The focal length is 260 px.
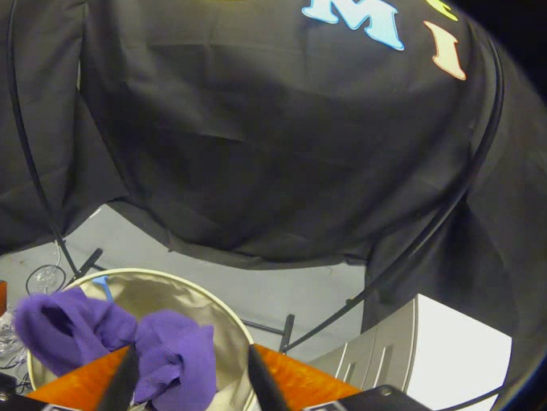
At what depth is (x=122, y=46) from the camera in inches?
22.92

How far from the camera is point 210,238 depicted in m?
0.995

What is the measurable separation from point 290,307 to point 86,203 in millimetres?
998

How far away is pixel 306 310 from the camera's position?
1086mm

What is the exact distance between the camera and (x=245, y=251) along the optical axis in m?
1.063

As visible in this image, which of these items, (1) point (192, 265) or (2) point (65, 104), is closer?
(2) point (65, 104)

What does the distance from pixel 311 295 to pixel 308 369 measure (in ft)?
3.670

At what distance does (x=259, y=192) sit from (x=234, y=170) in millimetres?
126

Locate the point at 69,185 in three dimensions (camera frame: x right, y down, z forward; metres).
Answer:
(-0.745, -0.112, 0.745)

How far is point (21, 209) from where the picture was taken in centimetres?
60.1

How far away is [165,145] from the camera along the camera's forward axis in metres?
0.763

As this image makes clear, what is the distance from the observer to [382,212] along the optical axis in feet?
3.378

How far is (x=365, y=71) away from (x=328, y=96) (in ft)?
0.557

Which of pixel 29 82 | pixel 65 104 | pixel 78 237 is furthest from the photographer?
pixel 78 237

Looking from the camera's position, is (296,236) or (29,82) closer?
(29,82)

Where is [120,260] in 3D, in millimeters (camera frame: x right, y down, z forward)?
(-644, 260, 933)

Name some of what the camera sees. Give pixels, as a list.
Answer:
- garment (125, 337)
- white cabinet (459, 358)

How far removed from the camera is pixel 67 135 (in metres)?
0.666
